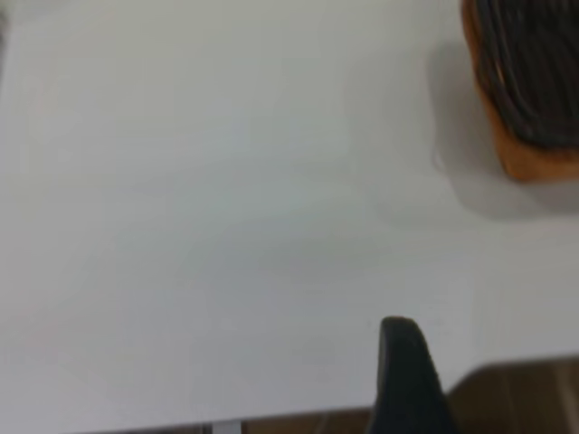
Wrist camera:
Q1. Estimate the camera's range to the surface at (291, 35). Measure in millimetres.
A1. 618mm

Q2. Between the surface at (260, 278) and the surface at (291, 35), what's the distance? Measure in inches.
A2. 11.5in

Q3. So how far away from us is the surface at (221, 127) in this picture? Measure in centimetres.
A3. 56.9cm

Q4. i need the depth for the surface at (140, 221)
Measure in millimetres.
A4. 526mm

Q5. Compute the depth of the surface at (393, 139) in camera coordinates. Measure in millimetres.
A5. 548mm

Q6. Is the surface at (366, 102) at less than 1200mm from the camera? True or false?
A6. true

